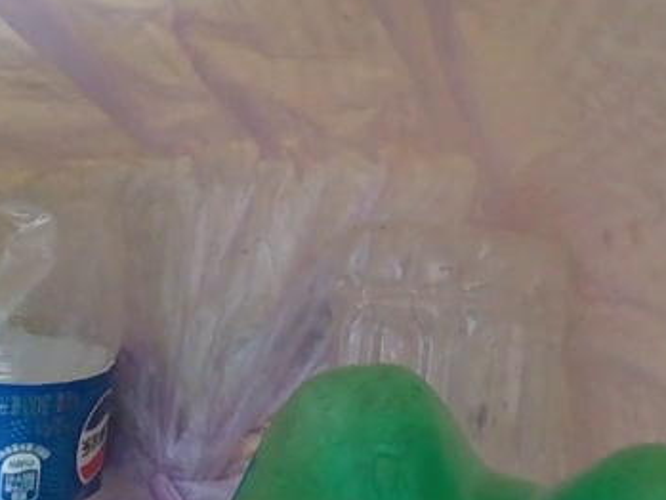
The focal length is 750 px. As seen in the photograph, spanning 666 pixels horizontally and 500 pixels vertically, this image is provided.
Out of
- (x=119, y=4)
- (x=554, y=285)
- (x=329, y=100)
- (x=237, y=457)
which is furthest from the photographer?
(x=237, y=457)

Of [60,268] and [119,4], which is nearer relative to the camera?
[119,4]

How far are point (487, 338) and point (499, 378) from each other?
0.036 ft

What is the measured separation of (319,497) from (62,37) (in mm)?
107

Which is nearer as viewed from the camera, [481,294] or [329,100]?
[329,100]

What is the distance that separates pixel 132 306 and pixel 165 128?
0.210 feet

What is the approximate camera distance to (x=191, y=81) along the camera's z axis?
0.158 m

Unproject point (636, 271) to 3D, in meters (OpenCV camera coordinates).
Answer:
(0.061, 0.004, 0.145)

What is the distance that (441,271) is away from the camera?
0.193m

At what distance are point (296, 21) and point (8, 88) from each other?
6.5 centimetres

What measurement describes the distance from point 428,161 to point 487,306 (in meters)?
0.044

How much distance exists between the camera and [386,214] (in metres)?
0.220

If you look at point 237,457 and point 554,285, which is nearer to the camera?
point 554,285

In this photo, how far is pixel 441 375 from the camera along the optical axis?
0.624ft

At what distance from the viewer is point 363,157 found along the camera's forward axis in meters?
0.210

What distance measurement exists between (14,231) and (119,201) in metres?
0.029

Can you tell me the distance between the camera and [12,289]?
0.655 feet

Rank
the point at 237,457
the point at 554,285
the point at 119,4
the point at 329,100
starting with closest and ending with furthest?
the point at 119,4, the point at 329,100, the point at 554,285, the point at 237,457

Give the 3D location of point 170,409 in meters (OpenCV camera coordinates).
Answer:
(-0.048, 0.048, 0.228)

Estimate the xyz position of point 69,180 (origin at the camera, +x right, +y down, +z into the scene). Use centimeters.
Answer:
(-7.1, -1.8, 21.3)

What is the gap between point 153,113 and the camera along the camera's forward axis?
0.578 ft

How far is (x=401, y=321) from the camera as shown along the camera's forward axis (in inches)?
7.64

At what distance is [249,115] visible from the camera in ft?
0.586
